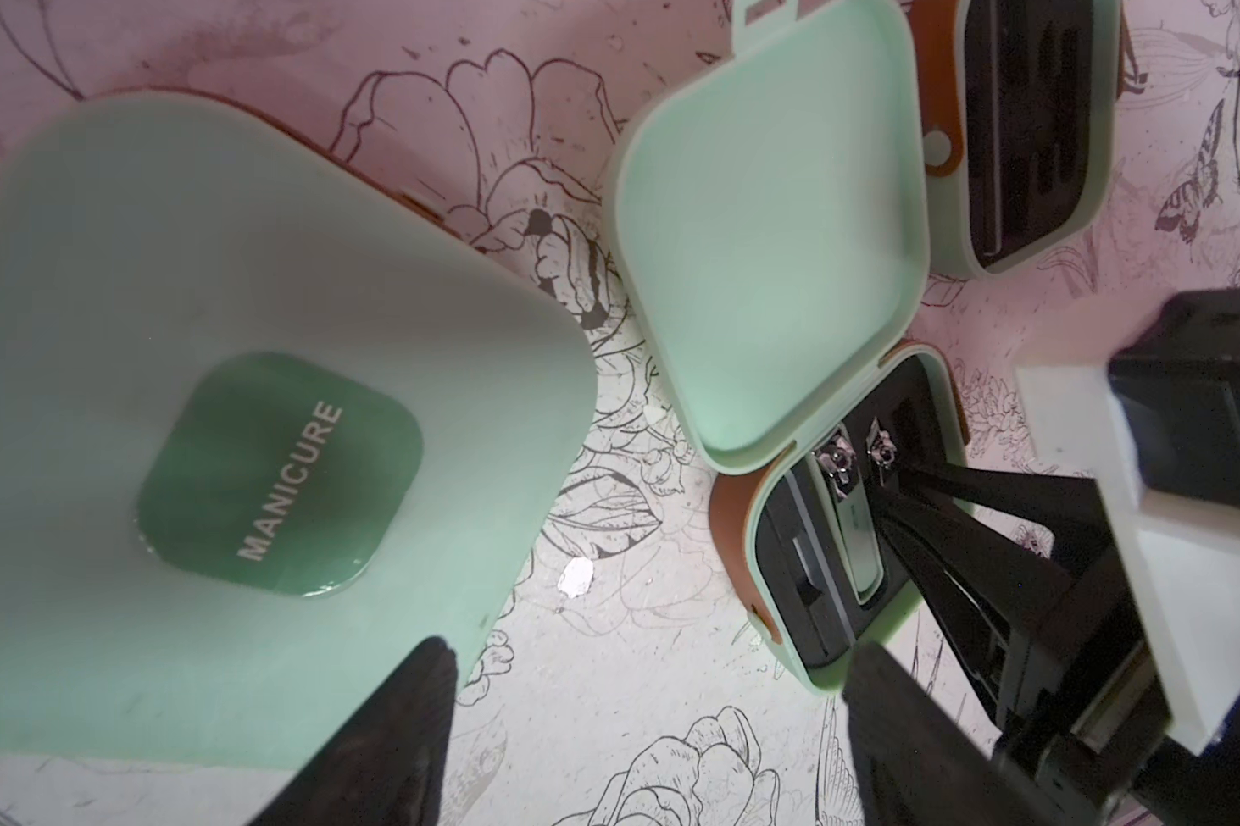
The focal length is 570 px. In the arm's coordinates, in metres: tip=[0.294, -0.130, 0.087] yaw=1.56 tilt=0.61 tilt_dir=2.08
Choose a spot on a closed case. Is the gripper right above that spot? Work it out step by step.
Closed case: pixel (135, 277)
Going straight down, the gripper lands at: (516, 501)
Gap right in the picture ≈ -0.067 m
Gap up in the picture ≈ 0.062 m
Picture right, in the arm's axes = (cos(yaw), sin(yaw)) = (cos(1.56), sin(1.56)) = (0.011, 1.000)
Picture up, in the arm's axes = (-sin(yaw), cos(yaw)) = (-1.000, 0.011)
Move = gap right · picture right + gap up · picture up = -0.067 · (0.011, 1.000) + 0.062 · (-1.000, 0.011) = (-0.063, -0.066) m
New position = tip + move = (0.294, -0.130) + (-0.063, -0.066) = (0.231, -0.196) m
Distance to move = √((-0.063)² + (-0.066)²) = 0.091 m
Lined up (within 0.02 m)? 0.091 ≥ 0.02, so no
